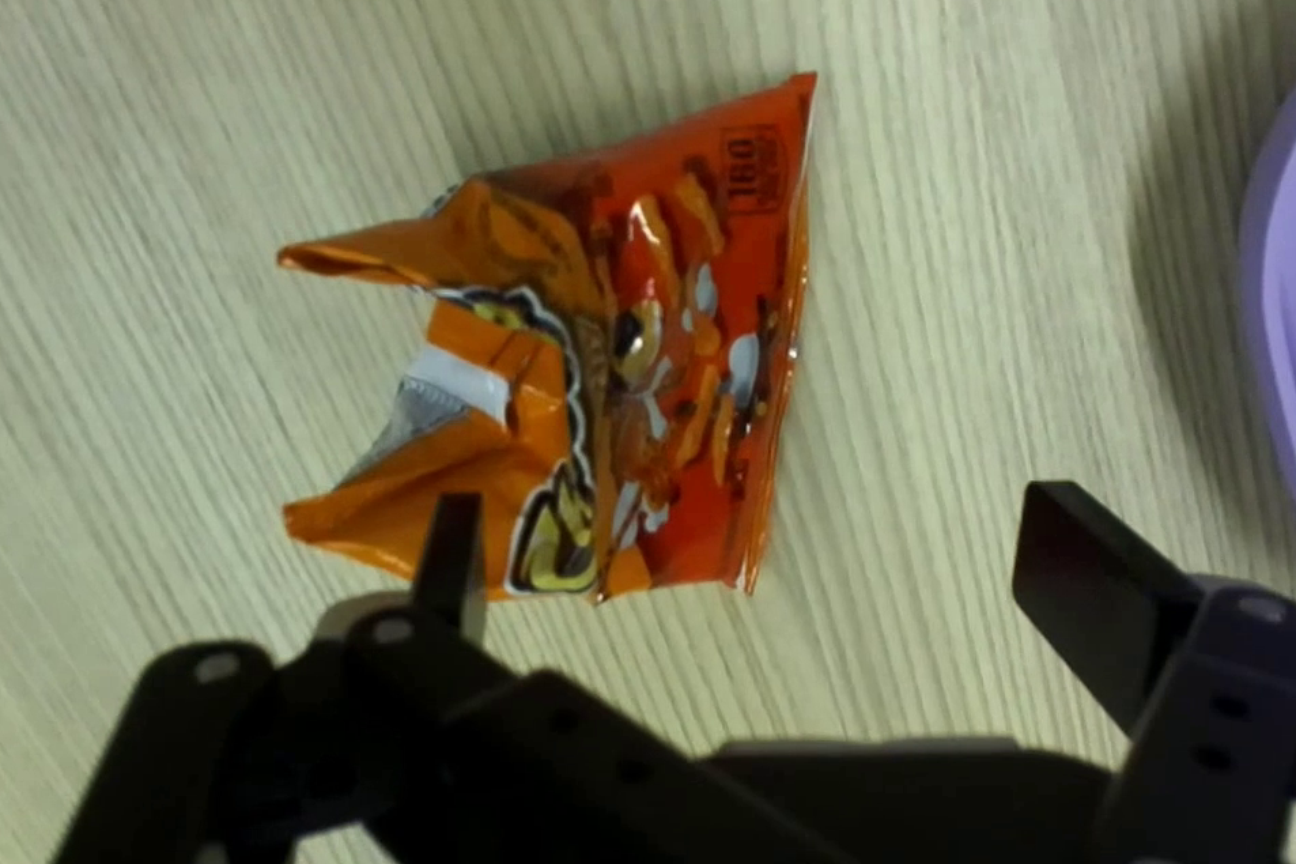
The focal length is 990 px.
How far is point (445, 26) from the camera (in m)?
0.214
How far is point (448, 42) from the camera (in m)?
0.215
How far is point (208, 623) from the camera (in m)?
0.266
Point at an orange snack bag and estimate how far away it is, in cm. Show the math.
Pixel: (607, 260)
Endpoints: (547, 162), (556, 592)
Apparent size = sqrt((556 - 547)^2 + (592 - 162)^2) = 430 px
Real size: about 8.0 cm
Depth = focal length * real size / apparent size = 990 * 8.0 / 430 = 18.4 cm
